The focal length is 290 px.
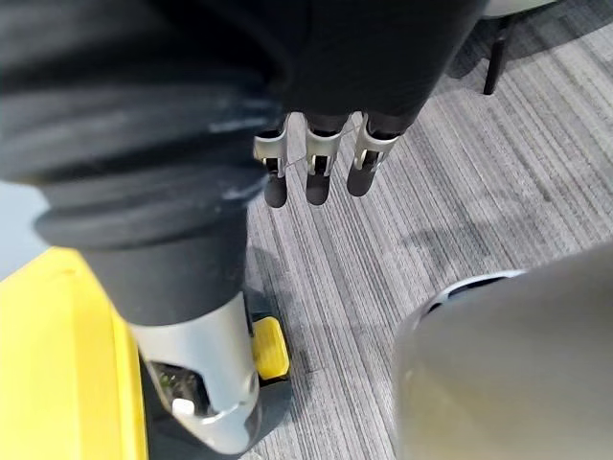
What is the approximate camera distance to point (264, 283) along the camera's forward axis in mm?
675

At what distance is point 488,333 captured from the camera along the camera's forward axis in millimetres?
96

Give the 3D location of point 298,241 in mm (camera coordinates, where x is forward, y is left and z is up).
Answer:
(669, -1, -3)

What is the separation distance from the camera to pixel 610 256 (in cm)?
8.3

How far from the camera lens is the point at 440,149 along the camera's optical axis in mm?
595

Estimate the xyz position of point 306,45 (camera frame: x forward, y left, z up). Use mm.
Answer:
(60, -2, 40)

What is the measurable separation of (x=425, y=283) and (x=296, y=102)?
0.54m

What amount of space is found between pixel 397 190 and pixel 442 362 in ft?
1.69

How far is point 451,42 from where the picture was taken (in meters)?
0.07

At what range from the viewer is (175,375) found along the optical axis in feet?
0.21

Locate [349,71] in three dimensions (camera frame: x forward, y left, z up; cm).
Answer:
(7.0, -1.2, 4.1)

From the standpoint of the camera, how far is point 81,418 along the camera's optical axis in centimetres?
25.6

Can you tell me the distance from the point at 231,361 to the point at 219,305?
0.052 feet

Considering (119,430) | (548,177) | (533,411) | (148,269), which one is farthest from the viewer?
(548,177)

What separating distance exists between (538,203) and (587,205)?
2.67 inches

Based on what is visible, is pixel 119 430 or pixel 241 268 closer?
pixel 241 268

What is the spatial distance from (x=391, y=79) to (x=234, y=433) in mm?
98

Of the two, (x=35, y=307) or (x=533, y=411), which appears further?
(x=35, y=307)

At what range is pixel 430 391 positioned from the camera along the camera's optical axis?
14.0 cm

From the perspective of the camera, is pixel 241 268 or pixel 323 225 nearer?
pixel 241 268

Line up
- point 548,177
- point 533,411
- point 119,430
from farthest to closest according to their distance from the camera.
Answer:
point 548,177 → point 119,430 → point 533,411

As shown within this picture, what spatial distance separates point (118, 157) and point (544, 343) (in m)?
0.15

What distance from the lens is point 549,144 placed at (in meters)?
0.52
